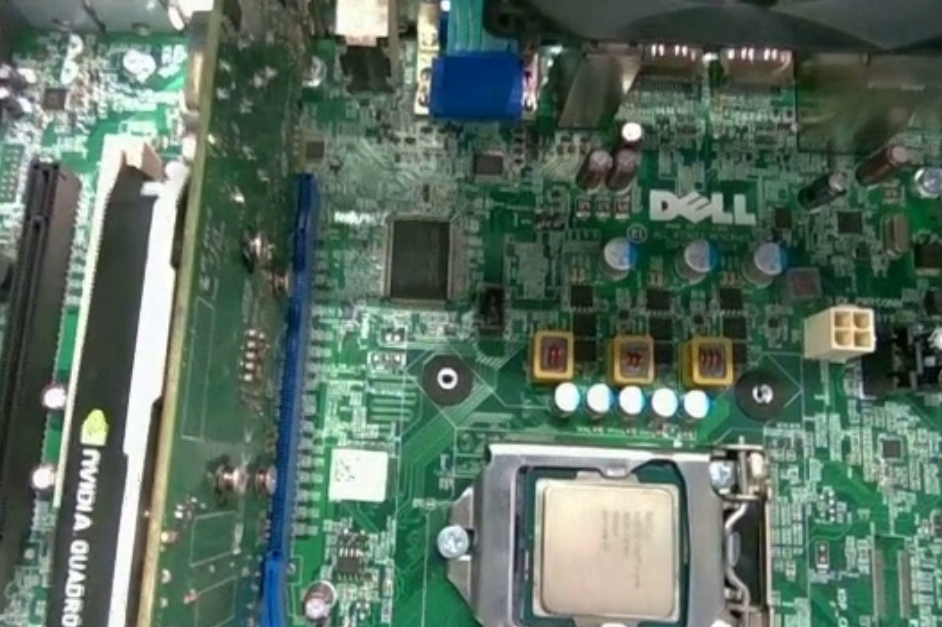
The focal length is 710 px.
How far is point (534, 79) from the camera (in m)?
0.175
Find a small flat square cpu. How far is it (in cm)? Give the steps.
Location: (606, 547)
Opposite edges: (536, 548), (678, 552)
Apparent span = sqrt((678 - 536)^2 + (552 - 548)^2) = 142 px
Real span: about 3.2 cm
Depth = focal length * real span / apparent span = 710 * 3.2 / 142 = 16.0 cm
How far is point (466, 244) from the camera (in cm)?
17.3
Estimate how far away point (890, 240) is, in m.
0.176
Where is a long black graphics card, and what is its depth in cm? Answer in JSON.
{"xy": [106, 516], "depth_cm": 9.5}
